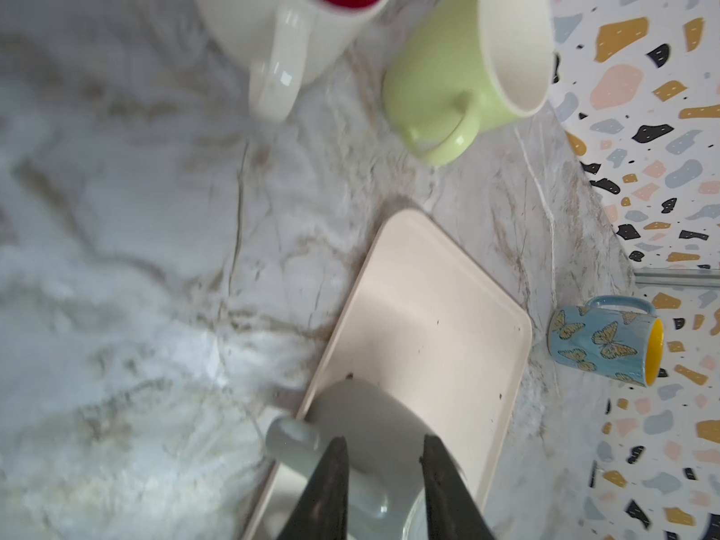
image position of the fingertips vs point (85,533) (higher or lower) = higher
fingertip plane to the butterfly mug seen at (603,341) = 250 mm
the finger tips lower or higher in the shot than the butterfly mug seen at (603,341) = lower
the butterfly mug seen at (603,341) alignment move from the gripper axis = right by 273 mm / down by 152 mm
